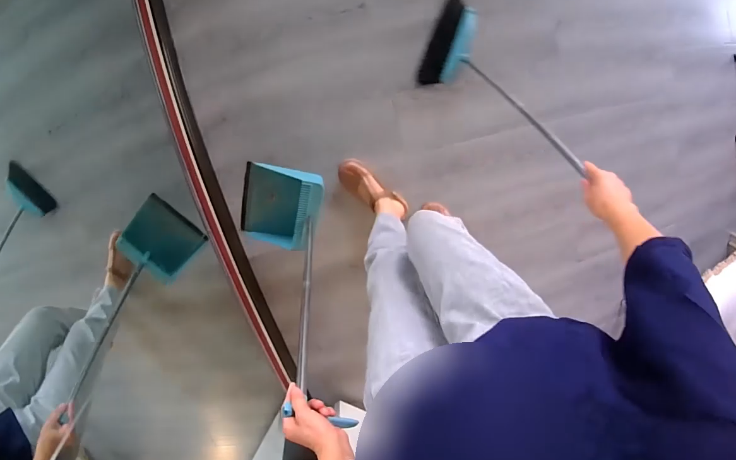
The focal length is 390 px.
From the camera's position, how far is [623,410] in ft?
0.654

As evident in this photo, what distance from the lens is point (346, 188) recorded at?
118.0cm

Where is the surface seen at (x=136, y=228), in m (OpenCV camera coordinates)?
(-0.718, 0.001, 1.058)

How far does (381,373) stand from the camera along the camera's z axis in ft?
2.081

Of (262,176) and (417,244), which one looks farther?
(262,176)

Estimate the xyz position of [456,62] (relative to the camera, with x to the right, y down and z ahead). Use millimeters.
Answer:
(266, -485, 1040)

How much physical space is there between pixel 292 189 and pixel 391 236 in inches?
11.87

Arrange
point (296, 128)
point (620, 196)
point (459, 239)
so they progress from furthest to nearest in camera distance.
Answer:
1. point (296, 128)
2. point (459, 239)
3. point (620, 196)

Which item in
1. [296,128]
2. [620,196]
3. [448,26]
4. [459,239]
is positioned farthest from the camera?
[296,128]

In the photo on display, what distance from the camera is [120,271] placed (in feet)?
3.739

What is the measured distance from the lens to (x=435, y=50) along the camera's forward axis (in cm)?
105.4

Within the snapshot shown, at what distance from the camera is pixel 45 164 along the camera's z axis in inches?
41.32

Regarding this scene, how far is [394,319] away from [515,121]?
803 mm

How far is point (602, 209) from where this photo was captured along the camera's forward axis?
53.3 centimetres

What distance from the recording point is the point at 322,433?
1.650 feet

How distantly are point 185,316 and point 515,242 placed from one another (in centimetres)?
126.8

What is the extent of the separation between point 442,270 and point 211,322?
1128 mm

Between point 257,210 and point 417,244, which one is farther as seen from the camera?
point 257,210

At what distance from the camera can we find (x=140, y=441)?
160.2cm

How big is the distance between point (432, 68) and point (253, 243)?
2.555 ft

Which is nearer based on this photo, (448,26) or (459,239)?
(459,239)

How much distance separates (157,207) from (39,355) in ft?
1.991

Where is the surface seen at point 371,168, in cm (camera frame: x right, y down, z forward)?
(1.2, -19.0, 119.8)
